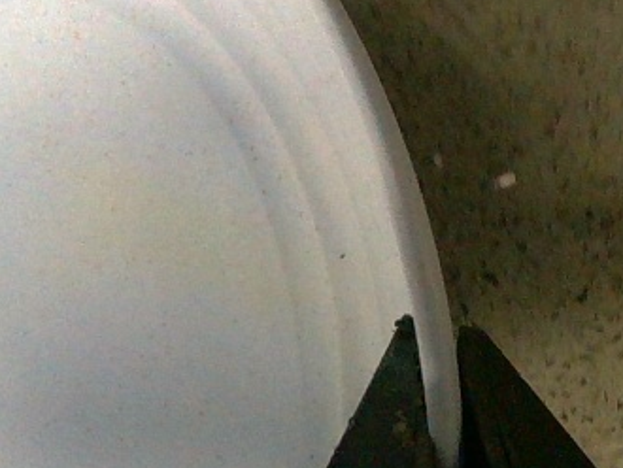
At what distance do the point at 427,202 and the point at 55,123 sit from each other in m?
0.082

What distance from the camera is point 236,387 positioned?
0.134 meters

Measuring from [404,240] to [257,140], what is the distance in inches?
1.99

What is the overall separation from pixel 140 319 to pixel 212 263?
20 mm

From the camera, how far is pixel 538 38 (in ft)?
0.529

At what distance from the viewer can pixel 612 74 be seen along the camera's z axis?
15.5cm

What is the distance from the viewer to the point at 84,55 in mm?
149

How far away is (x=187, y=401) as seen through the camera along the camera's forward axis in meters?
0.140

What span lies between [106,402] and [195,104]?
6.2 centimetres

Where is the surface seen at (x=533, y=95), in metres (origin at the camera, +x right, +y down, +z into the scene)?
(0.049, -0.031, 0.162)

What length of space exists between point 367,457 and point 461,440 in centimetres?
1.2

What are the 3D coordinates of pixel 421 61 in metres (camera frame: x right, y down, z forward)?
(0.026, -0.040, 0.172)

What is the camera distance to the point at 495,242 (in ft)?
0.545

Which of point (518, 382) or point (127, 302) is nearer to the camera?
point (518, 382)

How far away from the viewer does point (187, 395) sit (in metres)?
0.140

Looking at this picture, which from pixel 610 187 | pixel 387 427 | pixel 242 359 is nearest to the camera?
pixel 387 427

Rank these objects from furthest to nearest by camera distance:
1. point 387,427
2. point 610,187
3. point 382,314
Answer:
point 610,187 → point 382,314 → point 387,427

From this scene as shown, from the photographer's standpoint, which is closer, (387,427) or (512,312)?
(387,427)

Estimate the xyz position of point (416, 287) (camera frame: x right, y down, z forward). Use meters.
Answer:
(0.012, 0.006, 0.083)

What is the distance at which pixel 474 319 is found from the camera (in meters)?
0.168

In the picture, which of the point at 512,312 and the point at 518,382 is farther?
the point at 512,312

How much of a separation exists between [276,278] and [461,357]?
4.6cm

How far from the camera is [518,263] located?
0.164 meters
